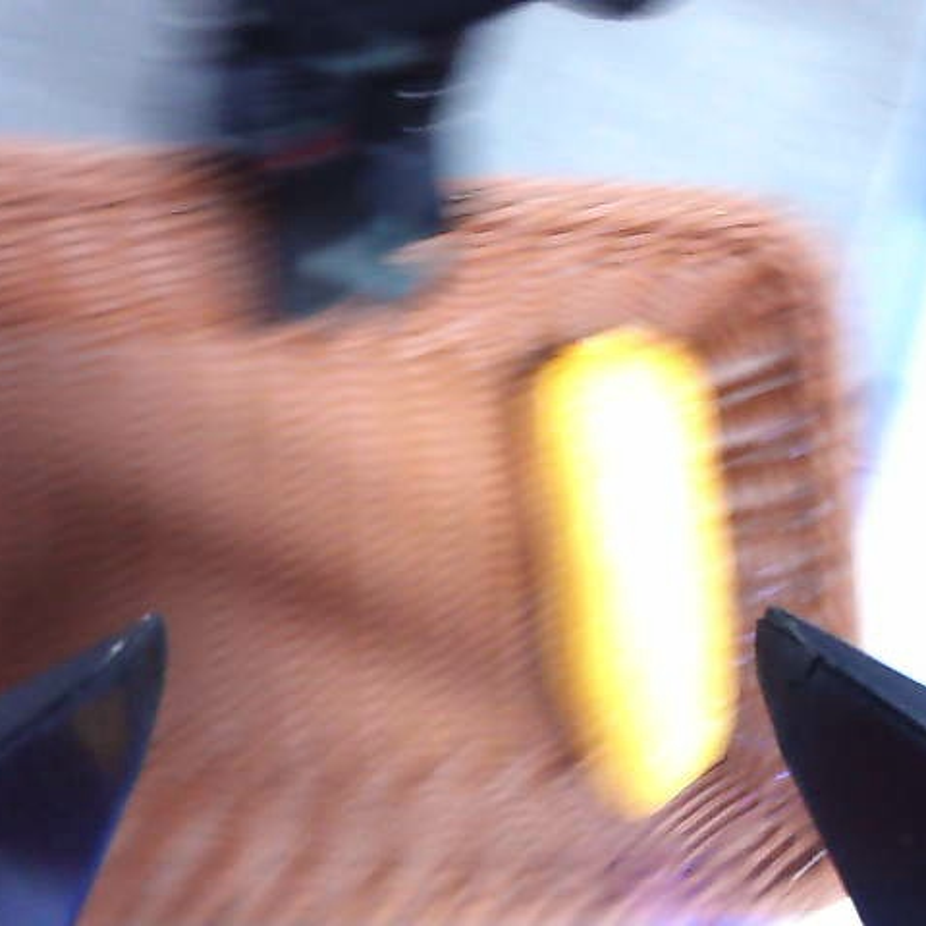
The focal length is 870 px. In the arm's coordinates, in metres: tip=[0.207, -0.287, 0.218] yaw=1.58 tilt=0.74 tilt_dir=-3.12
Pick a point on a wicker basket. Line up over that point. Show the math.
Wicker basket: pixel (83, 444)
Going straight down, the gripper lands at: (471, 732)
Error right in the image: about -0.107 m
Error up in the image: about 0.074 m
Image right, in the arm's axes = (cos(yaw), sin(yaw)) = (cos(1.58), sin(1.58)) = (-0.009, 1.000)
Image up, in the arm's axes = (-sin(yaw), cos(yaw)) = (-1.000, -0.009)
Move = error right * image right + error up * image up = -0.107 * (-0.009, 1.000) + 0.074 * (-1.000, -0.009) = (-0.073, -0.108) m
New position = tip + move = (0.207, -0.287) + (-0.073, -0.108) = (0.134, -0.395) m
Length of the move = sqrt((-0.073)^2 + (-0.108)^2) = 0.130 m
Lined up before the move (within 0.02 m)? 0.130 >= 0.02, so no
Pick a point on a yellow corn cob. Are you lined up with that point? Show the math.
Yellow corn cob: pixel (639, 622)
Going straight down, the gripper lands at: (471, 732)
Error right in the image: about 0.050 m
Error up in the image: about 0.029 m
Image right, in the arm's axes = (cos(yaw), sin(yaw)) = (cos(1.58), sin(1.58)) = (-0.009, 1.000)
Image up, in the arm's axes = (-sin(yaw), cos(yaw)) = (-1.000, -0.009)
Move = error right * image right + error up * image up = 0.050 * (-0.009, 1.000) + 0.029 * (-1.000, -0.009) = (-0.029, 0.050) m
New position = tip + move = (0.207, -0.287) + (-0.029, 0.050) = (0.178, -0.237) m
Length of the move = sqrt((-0.029)^2 + 0.050^2) = 0.058 m
Lined up (within 0.02 m)? 0.058 >= 0.02, so no
